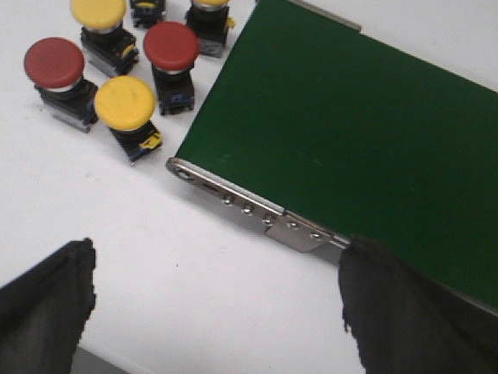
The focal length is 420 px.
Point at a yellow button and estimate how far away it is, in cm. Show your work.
Location: (97, 4)
Edges: (70, 6), (126, 6)
Apparent size = 126 − 70 = 56 px
Physical size ≈ 3.7 cm
Depth = focal length × physical size / apparent size = 420 × 3.7 / 56 = 27.8 cm
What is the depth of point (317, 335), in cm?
31.1
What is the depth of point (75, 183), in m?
0.331
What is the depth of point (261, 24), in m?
0.309
